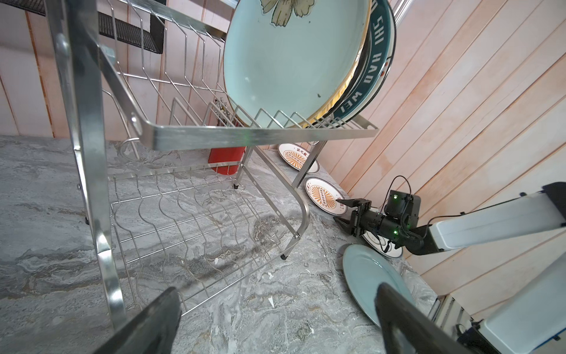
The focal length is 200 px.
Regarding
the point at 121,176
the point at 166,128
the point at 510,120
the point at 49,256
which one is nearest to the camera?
the point at 166,128

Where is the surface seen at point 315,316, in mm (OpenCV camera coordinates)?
(80, 257, 408)

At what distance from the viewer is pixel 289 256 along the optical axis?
19.11 inches

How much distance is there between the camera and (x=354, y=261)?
1.816 ft

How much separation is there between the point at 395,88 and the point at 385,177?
0.322 meters

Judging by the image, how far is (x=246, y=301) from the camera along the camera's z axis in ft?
1.216

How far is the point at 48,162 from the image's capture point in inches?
15.50

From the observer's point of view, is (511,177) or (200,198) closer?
(200,198)

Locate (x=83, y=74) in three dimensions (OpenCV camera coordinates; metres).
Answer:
(-0.111, -0.058, 0.114)

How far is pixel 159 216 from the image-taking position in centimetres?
41.5

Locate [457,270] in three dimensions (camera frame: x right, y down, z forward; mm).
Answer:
(594, 268, 649)

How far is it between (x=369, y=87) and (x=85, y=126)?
0.950 feet

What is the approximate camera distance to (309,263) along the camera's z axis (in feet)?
1.634

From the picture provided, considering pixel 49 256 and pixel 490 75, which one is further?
pixel 490 75

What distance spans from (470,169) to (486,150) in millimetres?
62

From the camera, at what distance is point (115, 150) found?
0.484m

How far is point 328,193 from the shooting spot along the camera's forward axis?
2.537 ft

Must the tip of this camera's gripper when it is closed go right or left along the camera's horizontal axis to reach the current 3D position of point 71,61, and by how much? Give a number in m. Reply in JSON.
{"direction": "left", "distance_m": 0.112}

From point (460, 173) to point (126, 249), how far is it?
2.986 ft

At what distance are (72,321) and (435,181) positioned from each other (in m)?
0.935

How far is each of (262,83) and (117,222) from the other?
0.354 metres

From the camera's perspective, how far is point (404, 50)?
0.725 metres

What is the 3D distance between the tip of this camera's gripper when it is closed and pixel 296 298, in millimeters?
370

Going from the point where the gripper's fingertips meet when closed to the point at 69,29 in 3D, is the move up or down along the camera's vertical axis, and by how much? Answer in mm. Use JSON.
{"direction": "up", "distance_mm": 127}

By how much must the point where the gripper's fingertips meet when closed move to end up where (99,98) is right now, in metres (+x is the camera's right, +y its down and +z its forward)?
(-0.111, -0.101, 0.031)

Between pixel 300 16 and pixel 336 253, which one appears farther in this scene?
pixel 336 253

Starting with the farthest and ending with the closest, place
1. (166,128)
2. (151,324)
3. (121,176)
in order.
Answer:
1. (121,176)
2. (166,128)
3. (151,324)
